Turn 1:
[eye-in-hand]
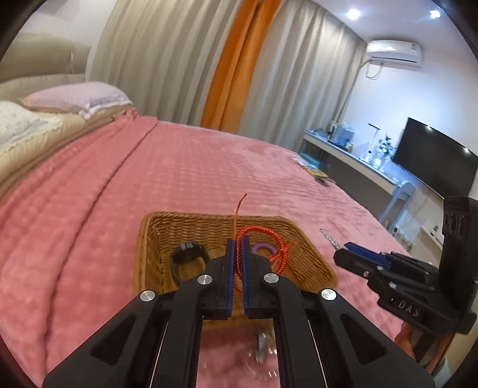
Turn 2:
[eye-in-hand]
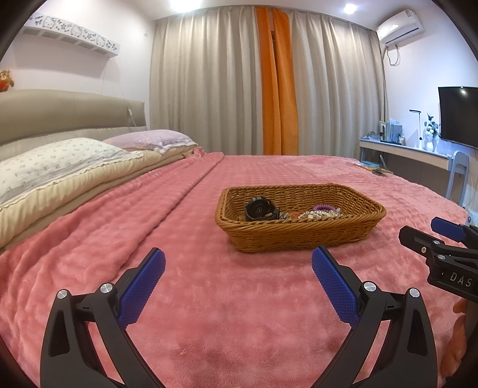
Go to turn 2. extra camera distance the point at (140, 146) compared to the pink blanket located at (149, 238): 494 mm.
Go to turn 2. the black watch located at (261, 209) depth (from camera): 348 mm.
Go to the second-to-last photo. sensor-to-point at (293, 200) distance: 604 mm.
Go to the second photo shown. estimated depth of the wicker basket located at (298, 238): 257 mm.
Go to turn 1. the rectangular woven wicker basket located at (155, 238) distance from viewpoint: 264 mm.
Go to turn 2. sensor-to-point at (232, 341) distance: 131 mm.
